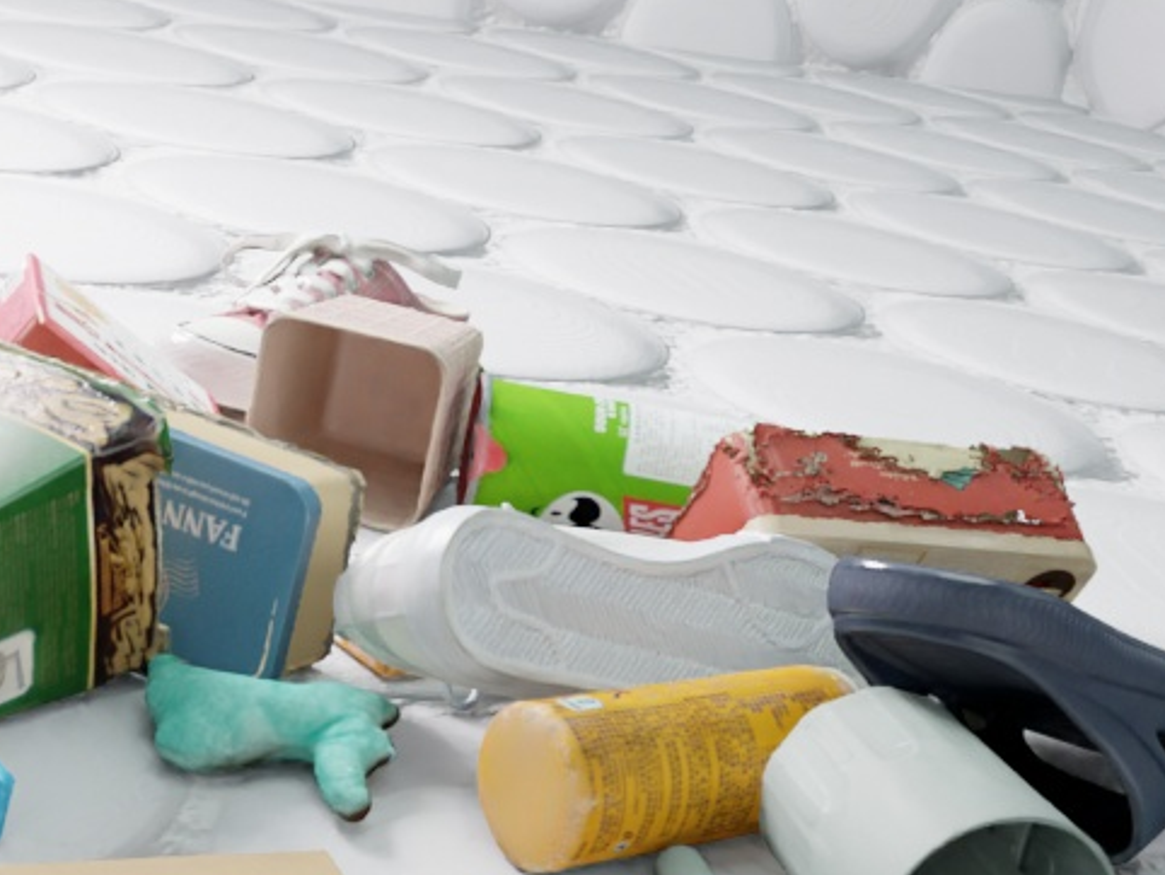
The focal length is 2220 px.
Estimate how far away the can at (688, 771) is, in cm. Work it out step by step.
Edges: (482, 742), (852, 691)
Real size parallel to the image plane ≈ 13.1 cm
Apparent size = √((852 - 482)² + (742 - 691)²) = 373 px
Distance = focal length · real size / apparent size = 2220 · 13.1 / 373 = 78.0 cm
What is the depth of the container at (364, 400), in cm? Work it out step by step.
Edges: (418, 309), (370, 527)
Real size parallel to the image plane ≈ 10.8 cm
Apparent size = √((418 - 370)² + (527 - 309)²) = 223 px
Distance = focal length · real size / apparent size = 2220 · 10.8 / 223 = 107.5 cm
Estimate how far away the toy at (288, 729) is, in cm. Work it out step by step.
Edges: (145, 685), (390, 758)
Real size parallel to the image plane ≈ 8.9 cm
Apparent size = √((390 - 145)² + (758 - 685)²) = 256 px
Distance = focal length · real size / apparent size = 2220 · 8.9 / 256 = 77.2 cm
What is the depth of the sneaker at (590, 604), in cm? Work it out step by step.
Edges: (333, 607), (846, 658)
Real size parallel to the image plane ≈ 20.0 cm
Apparent size = √((846 - 333)² + (658 - 607)²) = 516 px
Distance = focal length · real size / apparent size = 2220 · 20.0 / 516 = 86.0 cm
